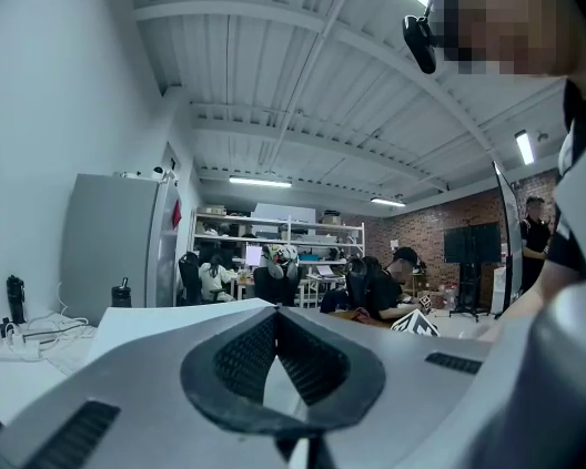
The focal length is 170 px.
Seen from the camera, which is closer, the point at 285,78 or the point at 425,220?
the point at 285,78

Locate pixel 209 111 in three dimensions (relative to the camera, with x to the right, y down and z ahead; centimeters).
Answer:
(-105.4, -160.6, 169.1)

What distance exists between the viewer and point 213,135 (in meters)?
2.190

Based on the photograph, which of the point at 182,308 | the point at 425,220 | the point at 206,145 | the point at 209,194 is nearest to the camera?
the point at 182,308

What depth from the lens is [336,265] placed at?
3.917 m

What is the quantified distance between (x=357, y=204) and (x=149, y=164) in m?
4.665

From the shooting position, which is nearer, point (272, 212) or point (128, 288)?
point (128, 288)

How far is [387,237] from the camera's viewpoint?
16.252 feet

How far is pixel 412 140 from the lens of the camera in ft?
6.985

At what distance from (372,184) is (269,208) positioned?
2.637 metres

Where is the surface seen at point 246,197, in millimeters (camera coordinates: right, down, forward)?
(-1068, -860, 3745)

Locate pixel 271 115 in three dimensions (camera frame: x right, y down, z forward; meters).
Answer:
(-0.252, -1.552, 1.882)

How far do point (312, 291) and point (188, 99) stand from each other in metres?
3.801

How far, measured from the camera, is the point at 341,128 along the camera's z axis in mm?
2084

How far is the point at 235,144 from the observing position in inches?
97.07

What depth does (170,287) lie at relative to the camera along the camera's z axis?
3.004 feet

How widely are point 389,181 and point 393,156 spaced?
106.1cm

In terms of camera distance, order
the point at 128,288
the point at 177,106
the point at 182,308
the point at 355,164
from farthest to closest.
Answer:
the point at 355,164, the point at 177,106, the point at 128,288, the point at 182,308

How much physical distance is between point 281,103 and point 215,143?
1.358 m

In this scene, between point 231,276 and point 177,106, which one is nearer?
point 177,106

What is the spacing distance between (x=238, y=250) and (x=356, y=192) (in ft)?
10.968

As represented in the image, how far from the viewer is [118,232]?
1.762 feet

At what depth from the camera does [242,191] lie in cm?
369.7
